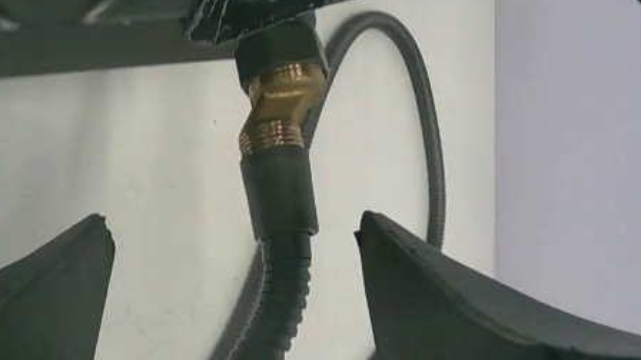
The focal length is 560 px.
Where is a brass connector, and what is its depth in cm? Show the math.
Location: (285, 93)
Endpoints: (276, 146), (291, 63)
Apparent span = √((291 - 276)² + (146 - 63)²) = 84 px
Physical span ≈ 2.6 cm
Depth = focal length × physical span / apparent span = 560 × 2.6 / 84 = 17.3 cm
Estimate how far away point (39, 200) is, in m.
0.249
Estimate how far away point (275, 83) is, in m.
0.167
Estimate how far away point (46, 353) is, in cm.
9.9
